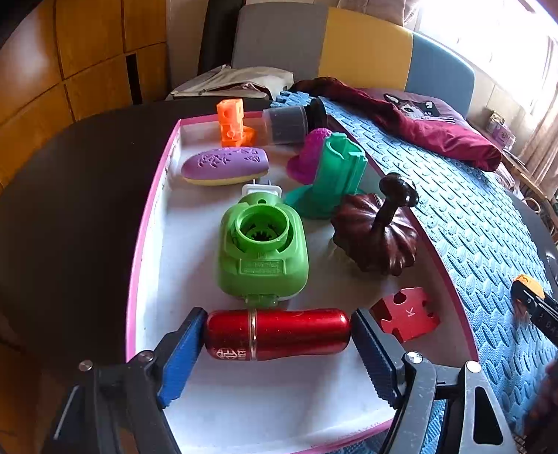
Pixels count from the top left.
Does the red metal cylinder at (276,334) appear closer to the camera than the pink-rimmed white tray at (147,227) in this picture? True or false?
True
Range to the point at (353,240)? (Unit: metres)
0.128 metres
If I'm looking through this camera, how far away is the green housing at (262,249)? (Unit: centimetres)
10.7 centimetres
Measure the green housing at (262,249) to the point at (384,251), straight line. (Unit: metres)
0.070 metres
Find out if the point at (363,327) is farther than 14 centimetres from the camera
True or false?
False
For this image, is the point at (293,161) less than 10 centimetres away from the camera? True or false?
False
